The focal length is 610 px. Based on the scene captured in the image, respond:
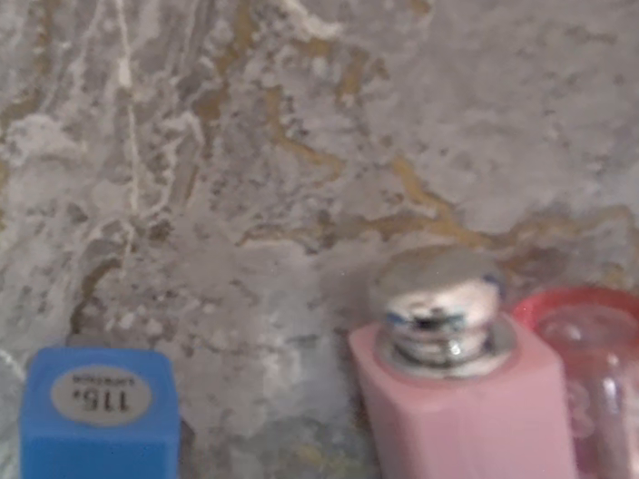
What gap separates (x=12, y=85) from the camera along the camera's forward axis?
0.077 metres

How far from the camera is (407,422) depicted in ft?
0.293

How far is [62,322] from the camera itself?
8.9 centimetres

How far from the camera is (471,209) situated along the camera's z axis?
103 millimetres

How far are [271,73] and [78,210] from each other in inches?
1.31

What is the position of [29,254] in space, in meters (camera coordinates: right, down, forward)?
(-0.043, 0.002, 0.084)

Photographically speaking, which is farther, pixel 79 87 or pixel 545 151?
pixel 545 151

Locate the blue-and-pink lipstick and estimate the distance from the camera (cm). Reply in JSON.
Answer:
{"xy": [97, 464], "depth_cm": 7.0}

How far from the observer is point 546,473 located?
9.7 centimetres

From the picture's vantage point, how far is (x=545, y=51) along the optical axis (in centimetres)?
9.9

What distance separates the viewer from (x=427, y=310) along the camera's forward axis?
0.089 m

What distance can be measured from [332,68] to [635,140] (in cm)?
4.5

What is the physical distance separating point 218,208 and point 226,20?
0.082ft

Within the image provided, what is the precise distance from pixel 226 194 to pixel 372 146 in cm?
2.2

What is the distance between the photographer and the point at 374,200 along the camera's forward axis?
0.323 ft

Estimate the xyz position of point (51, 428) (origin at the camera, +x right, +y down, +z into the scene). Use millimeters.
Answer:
(-32, 22, 68)
